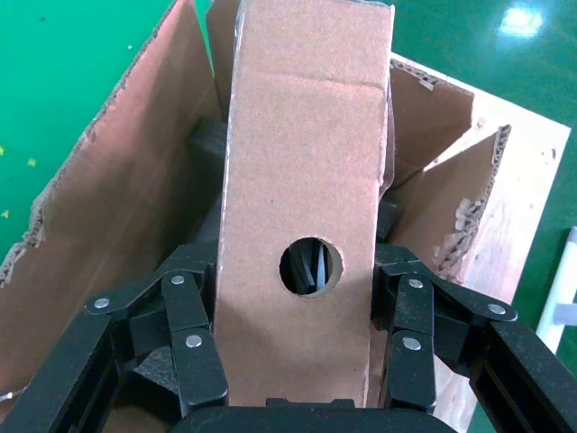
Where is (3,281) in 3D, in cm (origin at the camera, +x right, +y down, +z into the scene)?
(-20.3, 4.6, 26.6)

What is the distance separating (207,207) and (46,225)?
267 mm

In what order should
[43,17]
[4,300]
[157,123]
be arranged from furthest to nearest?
[43,17] > [157,123] > [4,300]

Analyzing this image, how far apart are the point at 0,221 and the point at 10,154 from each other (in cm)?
9.2

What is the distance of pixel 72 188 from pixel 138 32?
0.34 meters

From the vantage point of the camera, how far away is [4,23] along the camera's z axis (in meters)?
0.54

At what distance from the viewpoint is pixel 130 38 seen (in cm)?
54.3

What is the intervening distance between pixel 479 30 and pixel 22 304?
68.6cm

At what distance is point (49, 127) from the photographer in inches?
20.53

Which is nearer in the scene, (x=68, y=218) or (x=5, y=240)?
(x=68, y=218)

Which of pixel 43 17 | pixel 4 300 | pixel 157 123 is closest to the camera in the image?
pixel 4 300

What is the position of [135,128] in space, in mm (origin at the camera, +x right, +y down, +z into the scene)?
(-139, -80, 351)

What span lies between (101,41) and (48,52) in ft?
0.25

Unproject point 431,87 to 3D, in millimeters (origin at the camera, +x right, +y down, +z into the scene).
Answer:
(123, -111, 345)

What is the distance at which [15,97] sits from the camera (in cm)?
52.4

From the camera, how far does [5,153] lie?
20.12 inches

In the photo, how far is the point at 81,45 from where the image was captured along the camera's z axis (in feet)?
1.76

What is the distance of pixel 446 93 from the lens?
0.35 m

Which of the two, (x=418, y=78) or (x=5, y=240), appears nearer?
(x=418, y=78)

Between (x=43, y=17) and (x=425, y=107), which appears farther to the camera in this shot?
(x=43, y=17)

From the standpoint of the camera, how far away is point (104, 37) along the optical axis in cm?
54.1

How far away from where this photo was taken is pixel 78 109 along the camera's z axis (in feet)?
1.72

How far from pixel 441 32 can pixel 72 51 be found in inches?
21.29
